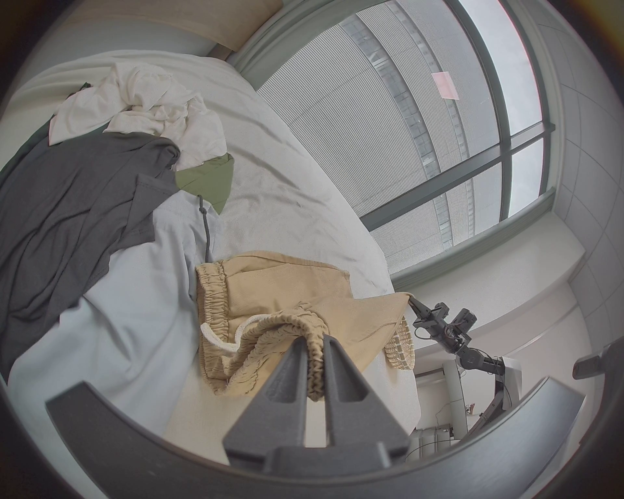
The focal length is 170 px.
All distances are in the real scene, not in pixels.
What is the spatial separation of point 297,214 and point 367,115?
102.7cm

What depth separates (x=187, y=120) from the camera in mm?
187

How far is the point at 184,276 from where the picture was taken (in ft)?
0.50

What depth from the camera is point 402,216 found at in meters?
1.40

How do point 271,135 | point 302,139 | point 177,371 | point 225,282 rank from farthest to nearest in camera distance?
point 302,139 > point 271,135 > point 225,282 > point 177,371

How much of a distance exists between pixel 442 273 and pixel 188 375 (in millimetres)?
2333

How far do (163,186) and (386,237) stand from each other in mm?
1700

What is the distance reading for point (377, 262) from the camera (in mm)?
1139

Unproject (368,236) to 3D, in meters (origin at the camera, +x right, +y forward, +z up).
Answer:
(0.454, 1.317, 0.111)

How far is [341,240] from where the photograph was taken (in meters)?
0.66

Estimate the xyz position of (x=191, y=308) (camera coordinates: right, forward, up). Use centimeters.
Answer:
(-13.1, 15.2, -6.3)

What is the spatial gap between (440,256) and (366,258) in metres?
1.31

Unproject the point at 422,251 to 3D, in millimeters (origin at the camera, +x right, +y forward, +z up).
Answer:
(1222, 1675, -14)

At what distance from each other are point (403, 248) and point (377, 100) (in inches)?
54.12

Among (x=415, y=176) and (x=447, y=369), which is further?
(x=447, y=369)

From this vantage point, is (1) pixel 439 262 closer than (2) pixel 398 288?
Yes

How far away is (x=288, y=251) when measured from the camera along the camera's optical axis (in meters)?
0.36

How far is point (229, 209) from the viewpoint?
0.901 feet

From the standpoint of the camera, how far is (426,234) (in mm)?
1530

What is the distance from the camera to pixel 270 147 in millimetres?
513

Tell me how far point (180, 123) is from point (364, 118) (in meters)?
1.18

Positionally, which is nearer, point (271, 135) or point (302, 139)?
point (271, 135)

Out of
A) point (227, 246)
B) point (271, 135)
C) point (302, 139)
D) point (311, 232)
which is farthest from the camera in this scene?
point (302, 139)
